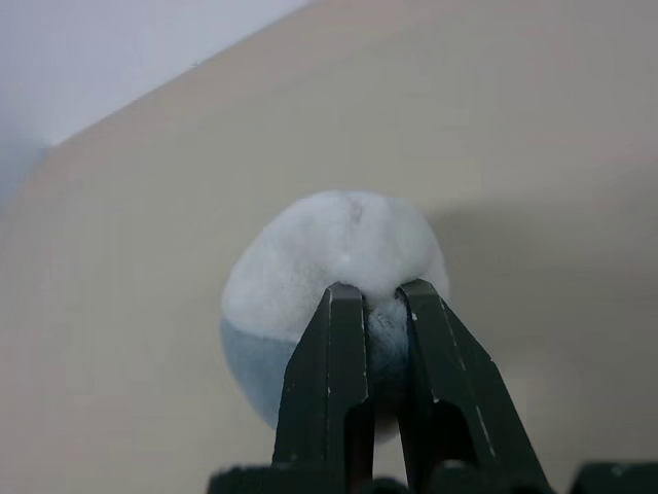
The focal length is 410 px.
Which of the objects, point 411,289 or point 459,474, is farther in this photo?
point 411,289

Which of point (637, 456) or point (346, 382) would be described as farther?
point (637, 456)

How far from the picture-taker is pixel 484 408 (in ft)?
0.20

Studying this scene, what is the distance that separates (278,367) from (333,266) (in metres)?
0.03

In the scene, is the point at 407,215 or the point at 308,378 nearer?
the point at 308,378

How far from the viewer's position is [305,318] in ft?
0.31

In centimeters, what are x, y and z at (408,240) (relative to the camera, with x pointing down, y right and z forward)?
(-0.1, 2.0, 9.7)

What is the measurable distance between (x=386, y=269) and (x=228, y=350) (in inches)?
1.95

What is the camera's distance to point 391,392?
0.252 ft

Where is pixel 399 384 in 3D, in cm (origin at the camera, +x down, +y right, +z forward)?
(2.6, 1.4, 7.7)

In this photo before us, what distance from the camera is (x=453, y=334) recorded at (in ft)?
0.24

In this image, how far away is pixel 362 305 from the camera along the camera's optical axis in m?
0.08

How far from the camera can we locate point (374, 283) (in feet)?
0.29

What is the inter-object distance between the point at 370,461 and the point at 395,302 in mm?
31

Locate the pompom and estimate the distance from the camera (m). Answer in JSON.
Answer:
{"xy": [329, 268], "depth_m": 0.095}

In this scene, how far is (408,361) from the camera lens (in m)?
0.08

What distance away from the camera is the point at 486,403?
6.1 centimetres

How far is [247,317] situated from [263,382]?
0.055ft
